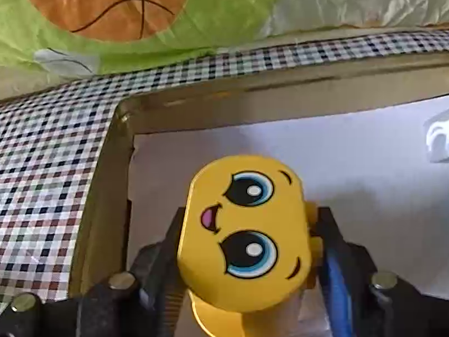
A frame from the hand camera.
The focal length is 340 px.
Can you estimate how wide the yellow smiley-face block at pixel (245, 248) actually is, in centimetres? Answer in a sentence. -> The true width of the yellow smiley-face block at pixel (245, 248) is 3.9 centimetres.
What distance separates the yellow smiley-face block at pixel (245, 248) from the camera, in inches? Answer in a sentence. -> The yellow smiley-face block at pixel (245, 248) lies at roughly 3.6 inches from the camera.
